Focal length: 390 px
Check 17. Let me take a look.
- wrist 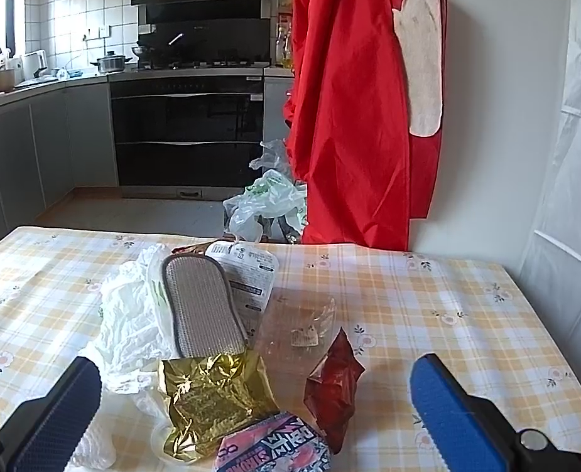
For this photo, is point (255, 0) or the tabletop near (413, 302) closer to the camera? The tabletop near (413, 302).
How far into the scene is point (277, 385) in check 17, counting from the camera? 480 millimetres.
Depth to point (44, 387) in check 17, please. 420 millimetres.
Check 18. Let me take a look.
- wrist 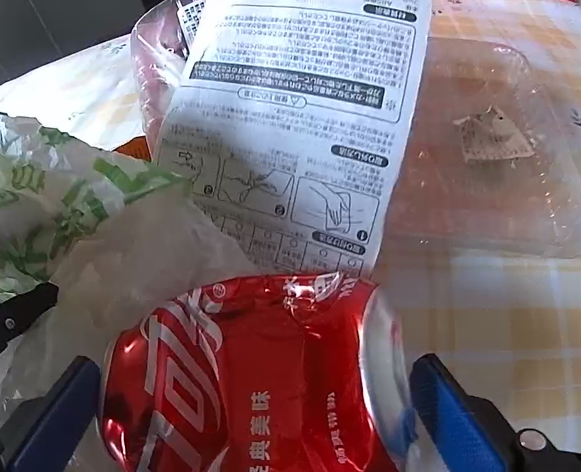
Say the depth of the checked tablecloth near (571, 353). 130 millimetres.
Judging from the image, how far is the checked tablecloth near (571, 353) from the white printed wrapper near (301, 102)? 157 millimetres.
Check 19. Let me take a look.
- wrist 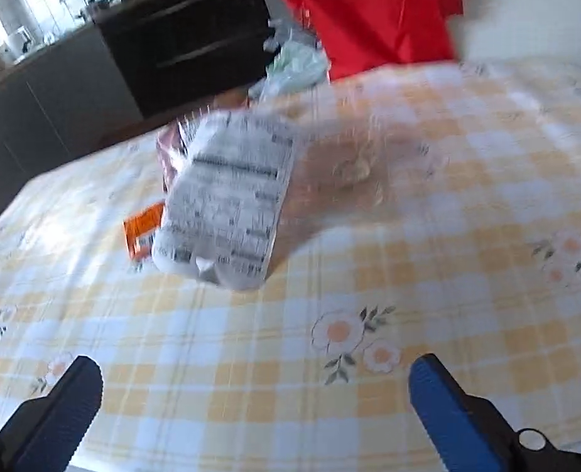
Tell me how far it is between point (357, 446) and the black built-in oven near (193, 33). 2078 millimetres.
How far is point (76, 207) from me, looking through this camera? 570 millimetres.
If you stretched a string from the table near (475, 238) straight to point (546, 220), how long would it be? 76 millimetres.
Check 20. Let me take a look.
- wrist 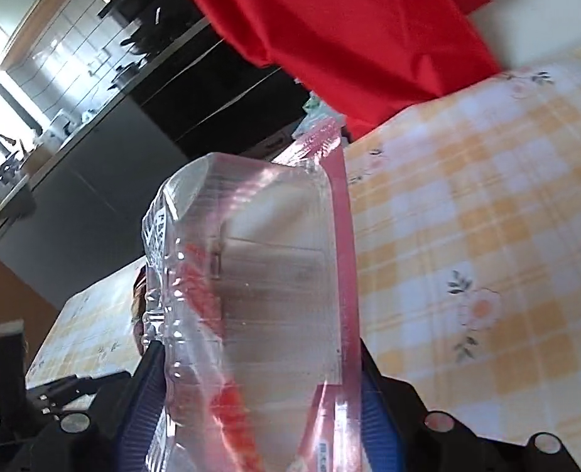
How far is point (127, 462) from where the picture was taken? 73 millimetres.
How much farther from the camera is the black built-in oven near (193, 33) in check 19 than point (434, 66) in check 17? 1214 millimetres.
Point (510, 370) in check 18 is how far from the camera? 134 millimetres.
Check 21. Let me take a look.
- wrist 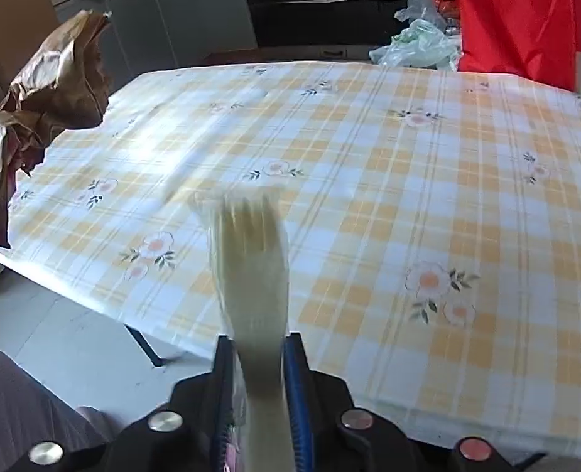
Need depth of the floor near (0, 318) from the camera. 1003 millimetres.
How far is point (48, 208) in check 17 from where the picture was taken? 1934 millimetres.
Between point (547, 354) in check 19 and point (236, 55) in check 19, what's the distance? 2040 millimetres.
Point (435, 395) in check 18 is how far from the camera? 93 millimetres.
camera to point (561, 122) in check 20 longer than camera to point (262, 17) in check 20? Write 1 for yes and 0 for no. 0
